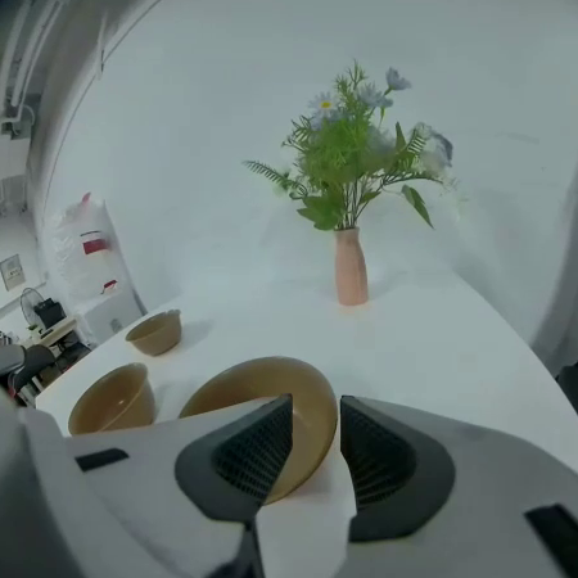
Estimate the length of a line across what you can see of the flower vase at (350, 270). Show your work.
Actual size ≈ 12.8 cm
Endpoints: (347, 229), (353, 304)
Size in the image = √((353 − 347)² + (304 − 229)²) = 75 px
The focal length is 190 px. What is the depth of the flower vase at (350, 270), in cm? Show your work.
Depth = focal length × actual size / size in the image = 190 × 12.8 / 75 = 32.4 cm
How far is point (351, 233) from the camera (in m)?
0.29
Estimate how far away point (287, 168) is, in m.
0.40
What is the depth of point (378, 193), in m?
0.22
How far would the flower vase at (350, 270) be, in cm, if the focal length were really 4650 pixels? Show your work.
Depth = focal length × actual size / size in the image = 4650 × 12.8 / 75 = 793.6 cm
